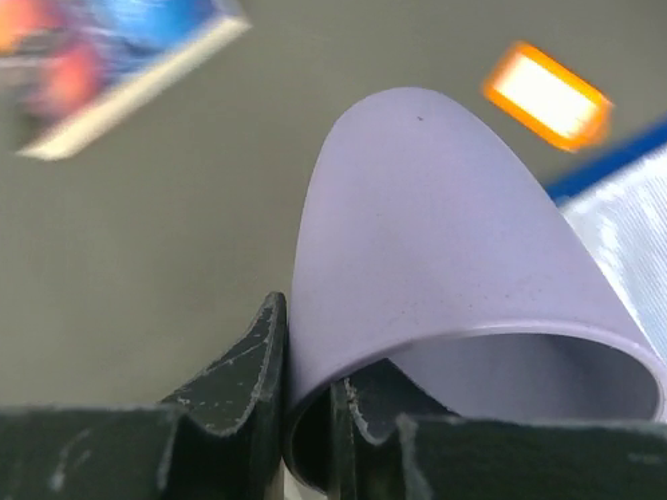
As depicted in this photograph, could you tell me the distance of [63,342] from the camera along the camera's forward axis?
46.9 cm

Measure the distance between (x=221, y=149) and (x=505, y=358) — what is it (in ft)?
1.099

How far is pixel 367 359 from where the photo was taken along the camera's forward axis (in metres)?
0.088

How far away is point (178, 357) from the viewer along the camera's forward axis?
17.70 inches

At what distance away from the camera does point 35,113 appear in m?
0.430

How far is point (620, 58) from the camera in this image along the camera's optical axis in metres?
0.373

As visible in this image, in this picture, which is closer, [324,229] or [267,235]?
[324,229]

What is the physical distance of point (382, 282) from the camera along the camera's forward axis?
0.316 feet

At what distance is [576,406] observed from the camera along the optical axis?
13.1 centimetres

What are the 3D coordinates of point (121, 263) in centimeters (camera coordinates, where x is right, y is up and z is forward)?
(-18.5, -1.2, 45.4)

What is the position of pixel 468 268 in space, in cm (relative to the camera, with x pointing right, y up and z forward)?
(2.4, -0.3, 9.3)

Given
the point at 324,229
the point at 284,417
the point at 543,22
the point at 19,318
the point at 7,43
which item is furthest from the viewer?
the point at 19,318

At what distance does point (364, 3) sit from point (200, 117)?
0.161 meters

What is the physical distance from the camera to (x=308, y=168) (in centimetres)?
41.8

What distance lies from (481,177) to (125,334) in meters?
0.414

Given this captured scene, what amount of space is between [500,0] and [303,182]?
0.201 meters

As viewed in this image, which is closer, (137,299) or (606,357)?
(606,357)

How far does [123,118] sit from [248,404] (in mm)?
429

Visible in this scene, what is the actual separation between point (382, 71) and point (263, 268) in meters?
0.183

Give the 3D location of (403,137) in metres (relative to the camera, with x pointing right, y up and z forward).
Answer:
(0.017, 0.028, 0.130)

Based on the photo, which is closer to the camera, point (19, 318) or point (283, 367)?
point (283, 367)

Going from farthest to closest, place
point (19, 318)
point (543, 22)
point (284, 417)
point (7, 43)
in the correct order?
point (19, 318) > point (7, 43) > point (543, 22) > point (284, 417)

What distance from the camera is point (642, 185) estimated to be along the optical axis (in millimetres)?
366
